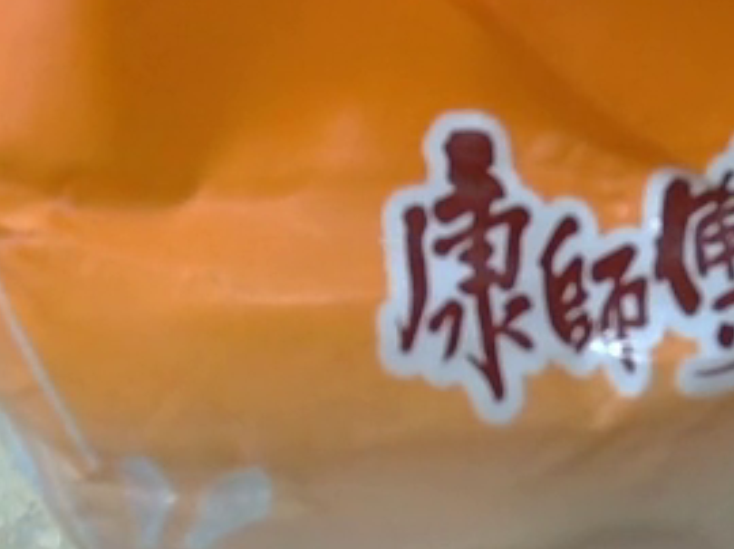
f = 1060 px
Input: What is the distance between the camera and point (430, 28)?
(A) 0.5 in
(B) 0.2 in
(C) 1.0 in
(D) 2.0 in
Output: (D)
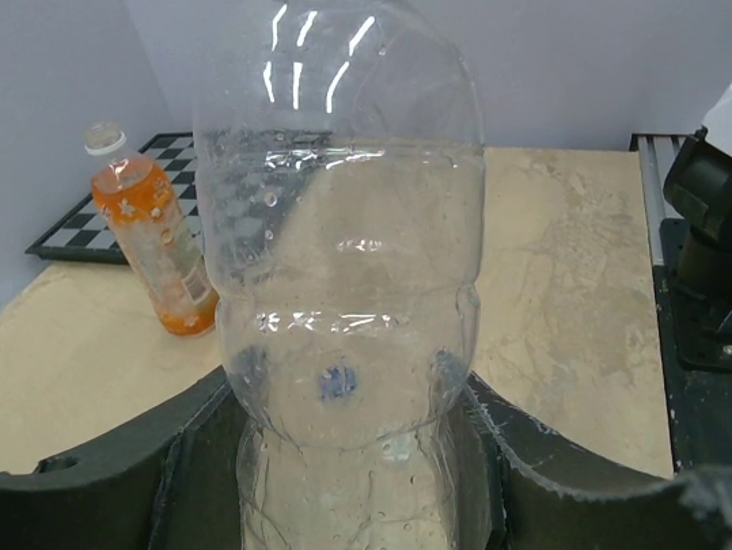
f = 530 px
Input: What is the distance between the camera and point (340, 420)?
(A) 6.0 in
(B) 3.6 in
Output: (B)
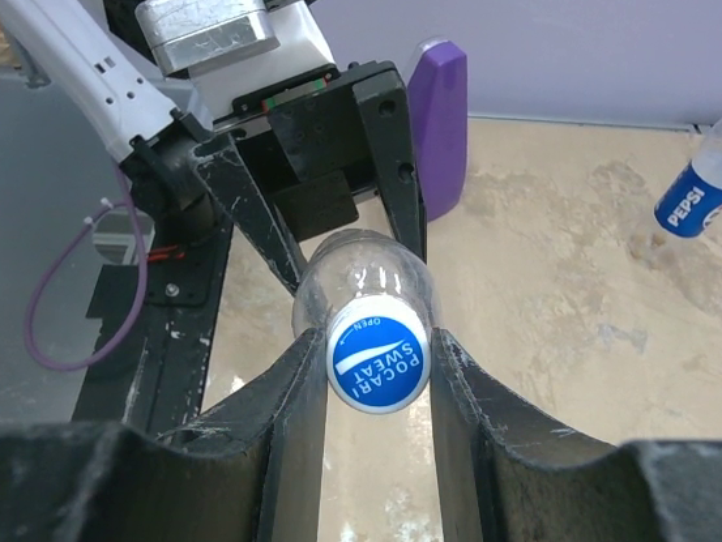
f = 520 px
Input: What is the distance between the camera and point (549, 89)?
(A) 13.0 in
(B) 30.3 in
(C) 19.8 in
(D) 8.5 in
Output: (B)
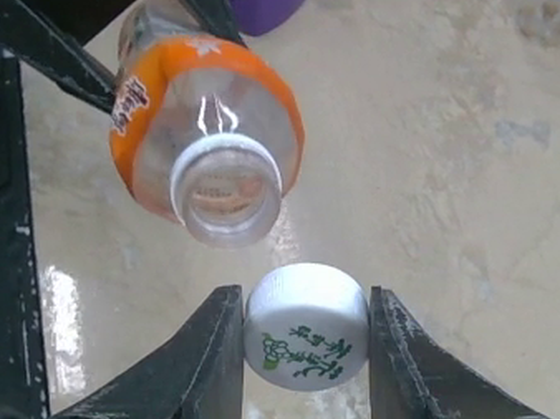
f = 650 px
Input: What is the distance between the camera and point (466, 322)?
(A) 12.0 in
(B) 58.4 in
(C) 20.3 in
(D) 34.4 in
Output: (C)
